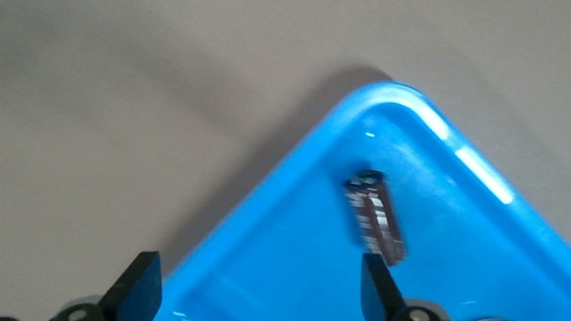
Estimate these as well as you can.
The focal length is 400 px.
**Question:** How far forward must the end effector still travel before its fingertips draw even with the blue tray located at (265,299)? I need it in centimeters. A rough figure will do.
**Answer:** 14 cm

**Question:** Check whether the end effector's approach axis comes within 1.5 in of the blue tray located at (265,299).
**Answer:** nope

